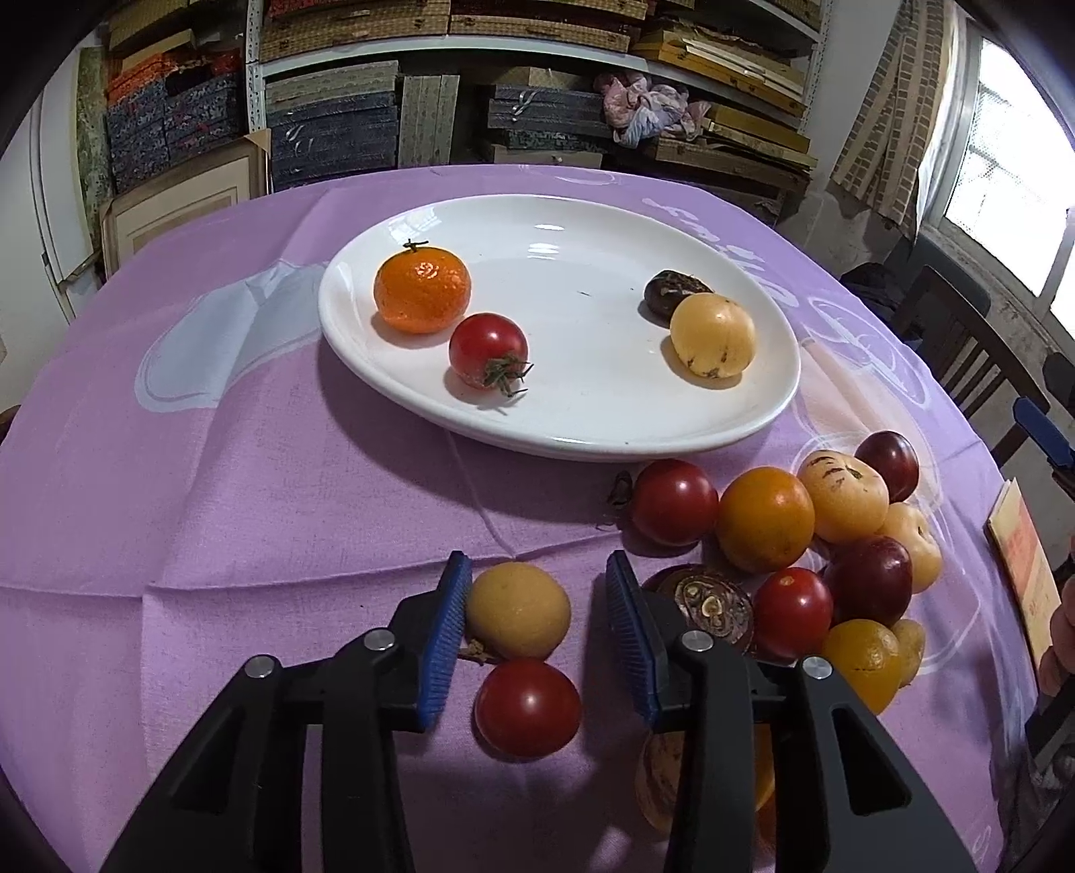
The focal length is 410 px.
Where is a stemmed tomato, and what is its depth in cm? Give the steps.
Location: (489, 351)
Edge pixels: (449, 342), (530, 364)
Apparent size = √((530 − 449)² + (364 − 342)²) = 84 px
Real size ≈ 3.3 cm
Depth = focal length × real size / apparent size = 410 × 3.3 / 84 = 16.1 cm
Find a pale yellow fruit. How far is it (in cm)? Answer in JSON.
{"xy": [713, 338], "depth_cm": 17.5}
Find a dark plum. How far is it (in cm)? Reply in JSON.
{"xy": [888, 455], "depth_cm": 14.7}
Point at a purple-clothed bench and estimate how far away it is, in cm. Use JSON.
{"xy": [235, 484], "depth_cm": 13.7}
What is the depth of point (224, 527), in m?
0.125
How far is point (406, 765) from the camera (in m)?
0.089
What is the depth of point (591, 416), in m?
0.169
